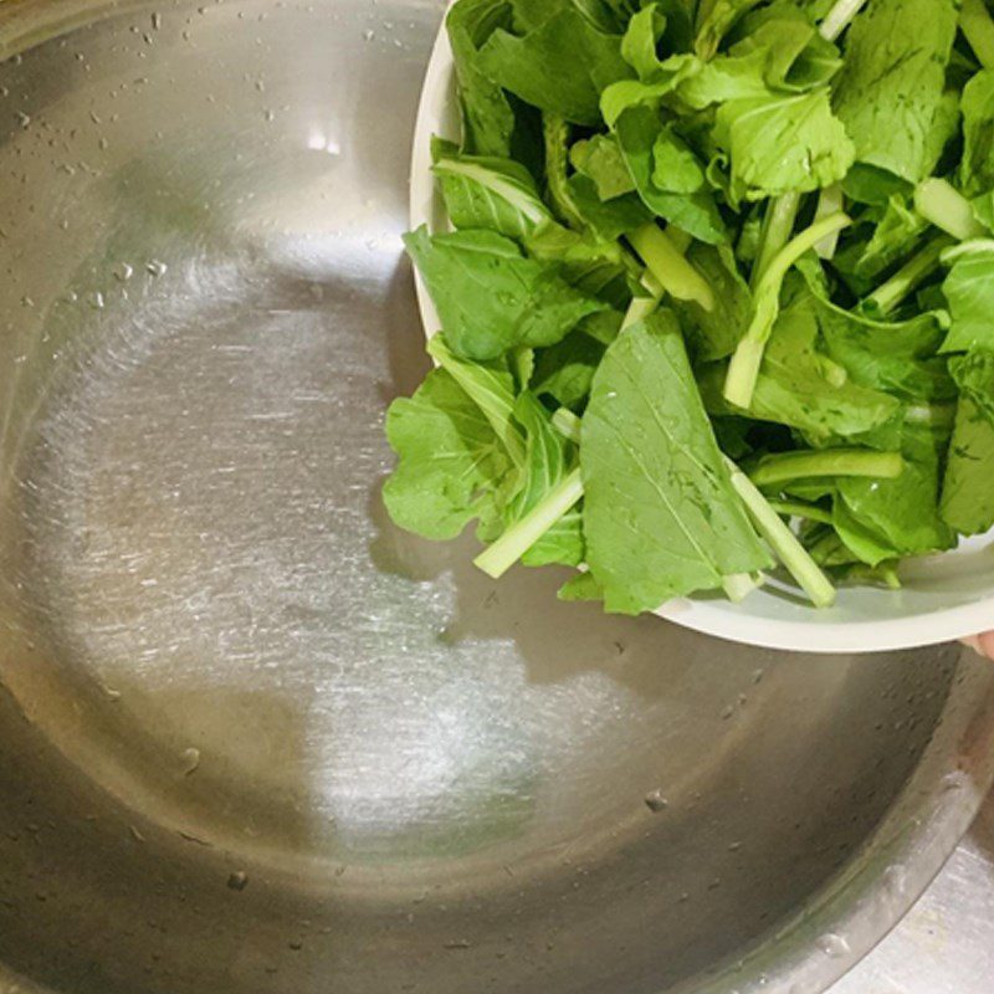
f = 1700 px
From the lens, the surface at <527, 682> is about 0.597 m away.
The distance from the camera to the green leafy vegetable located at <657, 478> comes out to 0.471 m.
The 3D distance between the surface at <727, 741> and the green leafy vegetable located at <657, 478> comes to 0.151 m.
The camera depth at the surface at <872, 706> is 0.563 m.
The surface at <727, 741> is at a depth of 0.588 m.
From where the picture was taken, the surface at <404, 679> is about 0.594 m away.
